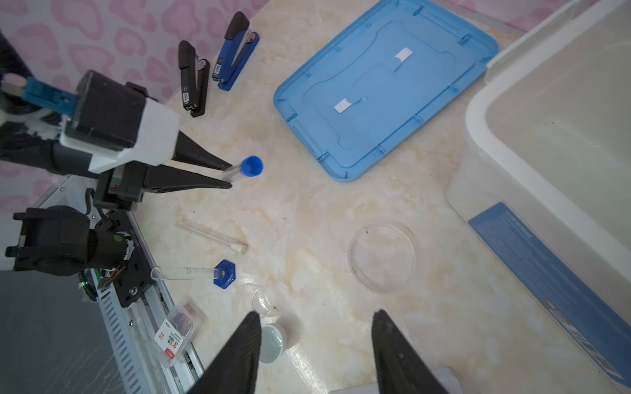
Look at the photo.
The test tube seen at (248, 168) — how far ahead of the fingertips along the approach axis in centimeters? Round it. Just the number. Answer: 11
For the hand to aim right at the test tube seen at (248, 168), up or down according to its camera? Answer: up
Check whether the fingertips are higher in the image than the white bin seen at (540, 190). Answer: No
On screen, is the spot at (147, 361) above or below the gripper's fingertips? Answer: Below
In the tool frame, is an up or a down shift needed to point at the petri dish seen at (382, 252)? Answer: down
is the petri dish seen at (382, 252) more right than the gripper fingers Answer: Yes
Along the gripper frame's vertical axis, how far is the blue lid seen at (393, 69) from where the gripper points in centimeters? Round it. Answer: 10 up
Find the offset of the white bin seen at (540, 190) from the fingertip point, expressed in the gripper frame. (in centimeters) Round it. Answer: 15 to the right, 3 up, 7 forward
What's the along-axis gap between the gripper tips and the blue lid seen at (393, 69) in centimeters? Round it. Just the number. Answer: 39
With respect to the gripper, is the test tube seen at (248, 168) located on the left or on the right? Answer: left
